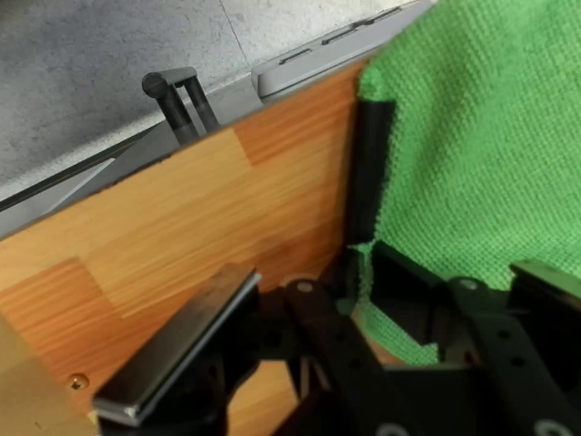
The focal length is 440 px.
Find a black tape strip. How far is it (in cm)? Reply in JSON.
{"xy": [370, 169], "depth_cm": 15.5}
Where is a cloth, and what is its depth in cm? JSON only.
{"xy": [540, 151], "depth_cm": 15.5}
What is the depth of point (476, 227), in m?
0.16
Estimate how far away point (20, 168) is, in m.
0.73
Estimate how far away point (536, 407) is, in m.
0.07
